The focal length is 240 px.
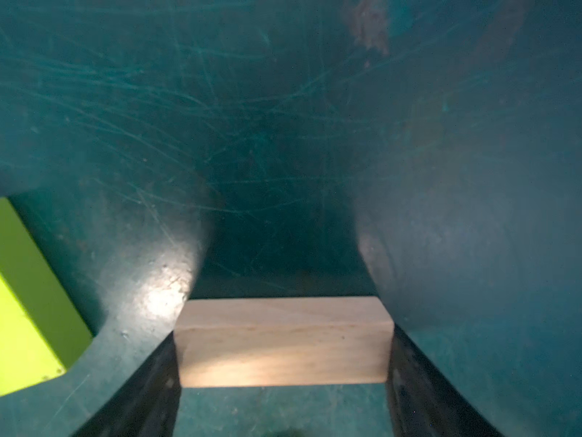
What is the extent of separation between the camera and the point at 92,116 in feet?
0.241

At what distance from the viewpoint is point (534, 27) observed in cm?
7.8

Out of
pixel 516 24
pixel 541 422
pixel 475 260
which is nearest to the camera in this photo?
pixel 516 24

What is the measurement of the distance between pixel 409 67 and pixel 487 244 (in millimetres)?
68

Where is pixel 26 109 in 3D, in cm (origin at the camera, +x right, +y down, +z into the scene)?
(-8.5, -3.3, 7.1)

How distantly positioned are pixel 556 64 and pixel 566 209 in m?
0.049

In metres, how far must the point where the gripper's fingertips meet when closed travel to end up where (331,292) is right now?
0.029

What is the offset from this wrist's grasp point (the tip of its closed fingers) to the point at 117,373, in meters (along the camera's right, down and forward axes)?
(-0.067, 0.018, 0.007)

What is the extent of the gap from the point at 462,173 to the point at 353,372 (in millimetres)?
75

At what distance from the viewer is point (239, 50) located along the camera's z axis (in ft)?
0.236

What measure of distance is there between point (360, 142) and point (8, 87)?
0.114 metres

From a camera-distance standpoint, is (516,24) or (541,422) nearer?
(516,24)

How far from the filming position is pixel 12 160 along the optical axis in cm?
7.5

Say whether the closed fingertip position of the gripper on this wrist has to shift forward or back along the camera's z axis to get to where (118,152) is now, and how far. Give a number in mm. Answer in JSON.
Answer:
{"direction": "back", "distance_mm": 20}

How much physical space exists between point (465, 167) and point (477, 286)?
1.82 inches

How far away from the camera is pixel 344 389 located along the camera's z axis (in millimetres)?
116

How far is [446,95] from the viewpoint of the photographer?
8.2 centimetres

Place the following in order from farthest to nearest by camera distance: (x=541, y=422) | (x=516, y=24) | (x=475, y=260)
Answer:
(x=541, y=422) → (x=475, y=260) → (x=516, y=24)

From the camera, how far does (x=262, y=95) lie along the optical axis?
7.6cm

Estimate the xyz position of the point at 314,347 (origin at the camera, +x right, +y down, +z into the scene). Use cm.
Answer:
(0.7, 4.0, 8.6)

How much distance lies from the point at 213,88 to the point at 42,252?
85 mm

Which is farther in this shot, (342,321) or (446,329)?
(446,329)

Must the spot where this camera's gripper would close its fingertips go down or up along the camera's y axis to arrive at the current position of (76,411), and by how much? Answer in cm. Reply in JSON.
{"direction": "down", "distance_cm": 3.6}

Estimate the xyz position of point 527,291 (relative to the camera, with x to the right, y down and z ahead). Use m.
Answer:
(0.094, 0.027, 0.107)

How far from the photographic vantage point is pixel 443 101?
0.082 m

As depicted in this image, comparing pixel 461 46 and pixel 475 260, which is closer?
pixel 461 46

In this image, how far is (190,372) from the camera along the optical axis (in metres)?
0.085
